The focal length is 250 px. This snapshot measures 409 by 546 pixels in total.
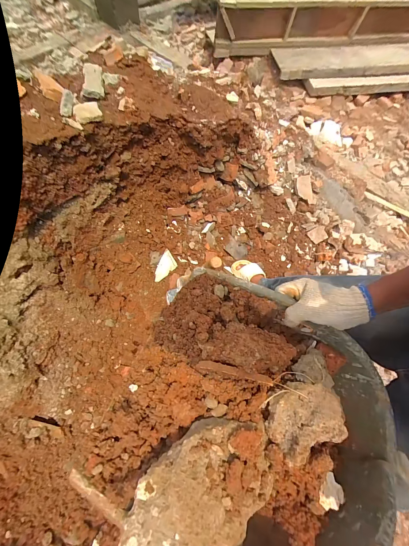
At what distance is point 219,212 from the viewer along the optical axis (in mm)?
1341

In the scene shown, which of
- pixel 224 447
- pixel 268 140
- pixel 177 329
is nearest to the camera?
pixel 224 447

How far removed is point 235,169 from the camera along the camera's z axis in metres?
1.28

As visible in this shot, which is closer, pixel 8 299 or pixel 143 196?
pixel 8 299

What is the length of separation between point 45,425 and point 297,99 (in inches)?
118.73

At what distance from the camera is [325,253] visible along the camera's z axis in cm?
143.2

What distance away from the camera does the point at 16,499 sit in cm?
94.0

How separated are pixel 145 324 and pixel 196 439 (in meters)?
0.92

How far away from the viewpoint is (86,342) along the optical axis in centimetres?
109.8

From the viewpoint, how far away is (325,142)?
6.775 feet

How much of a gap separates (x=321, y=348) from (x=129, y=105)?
40.17 inches

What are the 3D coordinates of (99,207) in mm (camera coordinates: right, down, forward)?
(-437, -274, 1035)

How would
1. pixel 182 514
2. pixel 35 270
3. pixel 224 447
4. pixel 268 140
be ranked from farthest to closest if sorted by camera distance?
1. pixel 268 140
2. pixel 35 270
3. pixel 224 447
4. pixel 182 514

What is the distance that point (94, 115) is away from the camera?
0.83 m

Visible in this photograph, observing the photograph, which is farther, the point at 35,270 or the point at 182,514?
the point at 35,270

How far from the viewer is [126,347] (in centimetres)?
113.3

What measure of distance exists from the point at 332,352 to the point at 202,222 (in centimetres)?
101.5

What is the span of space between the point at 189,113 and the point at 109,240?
2.101 ft

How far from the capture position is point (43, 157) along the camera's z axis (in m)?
0.79

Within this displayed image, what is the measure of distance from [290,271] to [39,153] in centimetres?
120.7

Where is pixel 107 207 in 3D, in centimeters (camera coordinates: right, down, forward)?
(-41.5, -28.2, 106.0)

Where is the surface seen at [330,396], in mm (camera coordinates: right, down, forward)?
(167, 164, 329)
